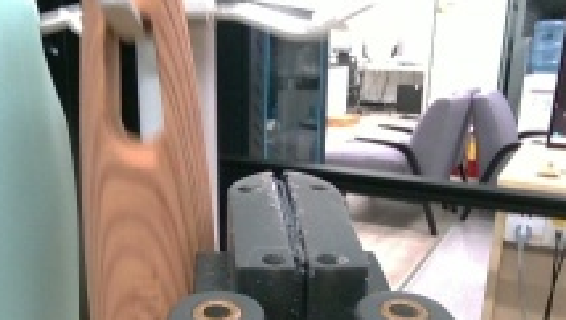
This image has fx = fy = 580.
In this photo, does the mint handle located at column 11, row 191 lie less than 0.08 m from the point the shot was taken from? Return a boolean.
false
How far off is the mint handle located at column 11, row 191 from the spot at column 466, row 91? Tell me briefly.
3.46 m
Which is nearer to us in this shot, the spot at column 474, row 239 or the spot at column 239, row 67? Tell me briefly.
Looks like the spot at column 239, row 67.
